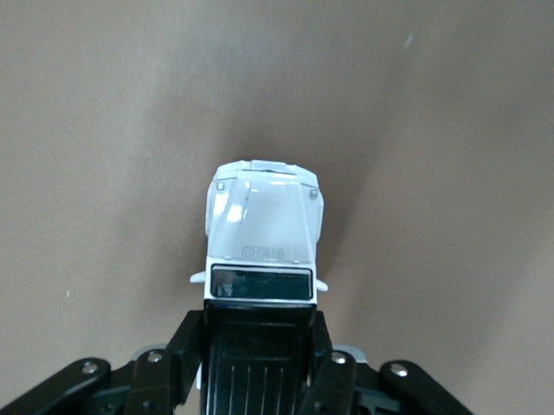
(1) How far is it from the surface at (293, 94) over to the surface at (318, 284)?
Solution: about 11.0cm
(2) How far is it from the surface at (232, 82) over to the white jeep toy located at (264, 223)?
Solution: about 8.5cm
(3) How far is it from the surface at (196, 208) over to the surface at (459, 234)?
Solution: about 16.6cm
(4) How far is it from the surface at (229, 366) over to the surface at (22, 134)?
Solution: about 15.5cm
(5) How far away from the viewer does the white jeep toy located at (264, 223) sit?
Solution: about 13.6cm
